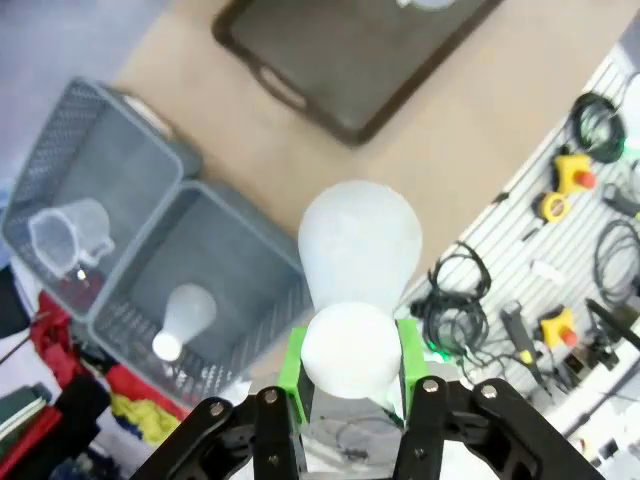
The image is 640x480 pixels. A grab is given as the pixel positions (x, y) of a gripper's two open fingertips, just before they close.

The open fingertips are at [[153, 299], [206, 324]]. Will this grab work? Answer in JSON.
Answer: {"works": false, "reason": "misses"}

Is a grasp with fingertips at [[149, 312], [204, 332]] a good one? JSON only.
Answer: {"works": false, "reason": "slips"}

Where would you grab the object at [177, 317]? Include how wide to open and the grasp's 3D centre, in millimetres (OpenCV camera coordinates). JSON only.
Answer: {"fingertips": [[151, 317], [195, 356]], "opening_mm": 84, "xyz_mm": [-211, 129, 474]}

